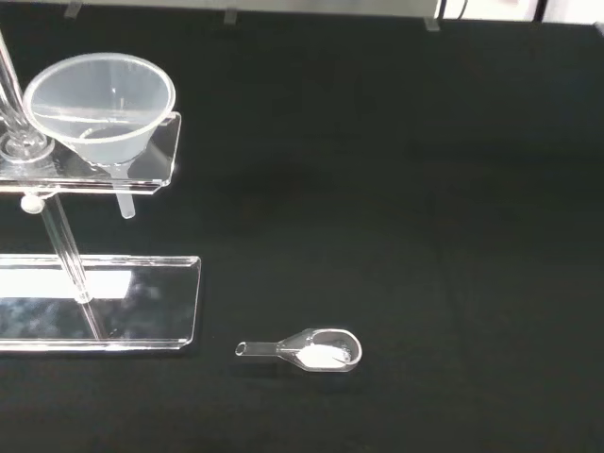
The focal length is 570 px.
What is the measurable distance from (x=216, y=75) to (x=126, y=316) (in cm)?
39.4

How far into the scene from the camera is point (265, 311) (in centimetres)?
53.0

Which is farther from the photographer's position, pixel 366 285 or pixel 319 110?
pixel 319 110

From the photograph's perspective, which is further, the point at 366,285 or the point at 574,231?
the point at 574,231

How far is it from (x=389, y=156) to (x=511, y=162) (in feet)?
0.484

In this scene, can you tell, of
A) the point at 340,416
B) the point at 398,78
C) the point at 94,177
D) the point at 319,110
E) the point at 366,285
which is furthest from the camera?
the point at 398,78

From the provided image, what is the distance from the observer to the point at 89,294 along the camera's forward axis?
20.38 inches

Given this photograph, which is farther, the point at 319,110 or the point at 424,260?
the point at 319,110

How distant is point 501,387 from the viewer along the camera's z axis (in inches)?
19.49

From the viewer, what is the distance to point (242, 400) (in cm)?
47.1

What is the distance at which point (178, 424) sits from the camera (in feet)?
1.492

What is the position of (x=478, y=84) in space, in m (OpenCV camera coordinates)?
(0.243, -0.200, 0.808)

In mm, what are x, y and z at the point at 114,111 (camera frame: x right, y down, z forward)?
(-130, -79, 396)

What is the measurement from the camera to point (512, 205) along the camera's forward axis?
0.647 m

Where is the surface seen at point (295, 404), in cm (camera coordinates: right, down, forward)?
(-0.7, 14.5, 47.2)

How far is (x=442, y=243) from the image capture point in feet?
1.972

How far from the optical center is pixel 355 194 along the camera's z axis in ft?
2.109

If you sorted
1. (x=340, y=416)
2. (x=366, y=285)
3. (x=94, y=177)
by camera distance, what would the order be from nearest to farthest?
1. (x=94, y=177)
2. (x=340, y=416)
3. (x=366, y=285)

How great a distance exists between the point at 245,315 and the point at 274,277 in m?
0.051

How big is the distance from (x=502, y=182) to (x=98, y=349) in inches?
18.46

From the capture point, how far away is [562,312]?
0.552 m

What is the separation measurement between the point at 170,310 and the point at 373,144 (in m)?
0.327

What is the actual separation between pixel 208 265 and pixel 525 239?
13.09 inches
